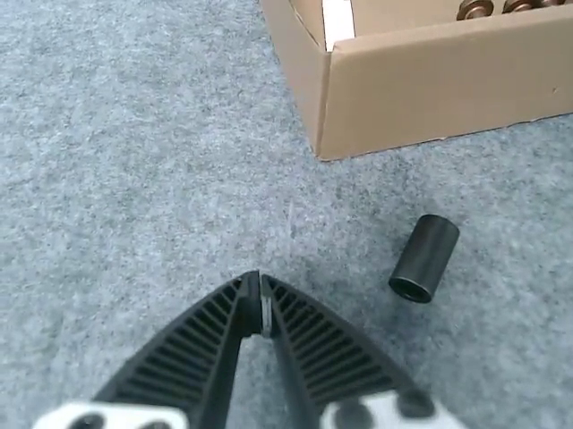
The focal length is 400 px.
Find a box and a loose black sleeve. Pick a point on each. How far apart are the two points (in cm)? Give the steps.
Box: pixel (431, 85), depth ≈ 17.2 cm
Loose black sleeve: pixel (425, 259), depth ≈ 16.3 cm
Gap in the image plane ≈ 7.3 cm
Depth gap = 17.2 - 16.3 = 0.9 cm
Straight-line distance = sqrt(gap in the image plane^2 + depth gap^2) = sqrt(7.3^2 + 0.9^2) = 7.4 cm
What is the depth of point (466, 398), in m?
0.153
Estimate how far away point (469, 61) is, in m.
0.165
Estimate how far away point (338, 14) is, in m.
0.254
